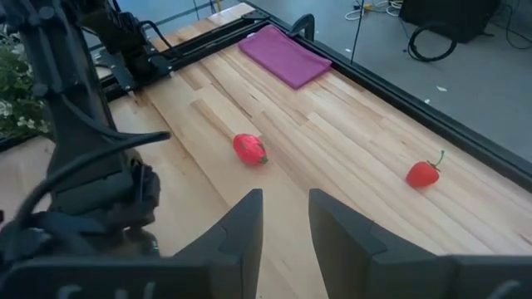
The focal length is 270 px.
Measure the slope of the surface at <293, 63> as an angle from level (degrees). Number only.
3
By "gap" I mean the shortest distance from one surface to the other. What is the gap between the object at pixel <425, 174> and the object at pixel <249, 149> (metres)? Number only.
0.24
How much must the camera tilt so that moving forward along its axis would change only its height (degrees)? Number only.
37
